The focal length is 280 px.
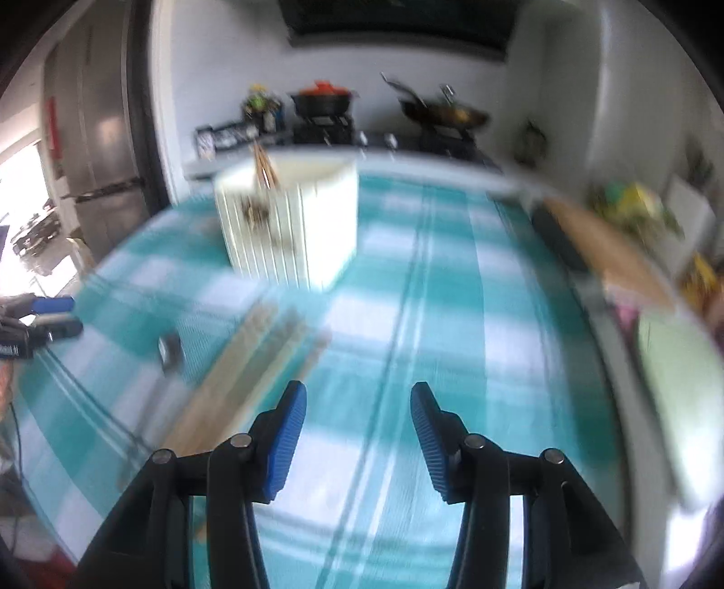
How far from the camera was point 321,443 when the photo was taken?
0.206 meters

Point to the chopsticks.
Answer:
(223, 371)

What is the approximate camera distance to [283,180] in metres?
0.371

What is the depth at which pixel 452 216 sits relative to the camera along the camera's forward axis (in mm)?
513

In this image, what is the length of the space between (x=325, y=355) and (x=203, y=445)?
0.473ft

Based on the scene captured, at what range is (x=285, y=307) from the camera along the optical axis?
316 millimetres

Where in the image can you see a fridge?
[100, 136]

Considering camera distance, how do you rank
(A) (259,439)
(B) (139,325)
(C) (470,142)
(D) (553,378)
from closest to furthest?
(A) (259,439) < (D) (553,378) < (B) (139,325) < (C) (470,142)

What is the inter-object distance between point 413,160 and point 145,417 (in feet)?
2.441

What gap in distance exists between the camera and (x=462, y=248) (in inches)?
16.65

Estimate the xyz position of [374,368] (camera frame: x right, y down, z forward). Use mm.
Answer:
(17, 52, 260)

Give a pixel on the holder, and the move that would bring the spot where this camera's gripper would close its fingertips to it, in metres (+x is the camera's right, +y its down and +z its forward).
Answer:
(290, 227), offset (-0.073, -0.128, 0.153)

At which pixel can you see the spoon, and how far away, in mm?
[170, 351], 243 mm

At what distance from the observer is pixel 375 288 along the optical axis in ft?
1.127

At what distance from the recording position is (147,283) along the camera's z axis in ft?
1.131

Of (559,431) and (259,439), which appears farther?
(559,431)

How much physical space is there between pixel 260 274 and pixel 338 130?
0.747 m

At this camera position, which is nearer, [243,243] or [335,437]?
[335,437]

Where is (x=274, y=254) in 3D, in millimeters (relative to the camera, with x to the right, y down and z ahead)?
(-99, -70, 318)

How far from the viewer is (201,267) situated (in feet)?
1.220

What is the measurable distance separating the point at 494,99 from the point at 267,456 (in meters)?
1.346
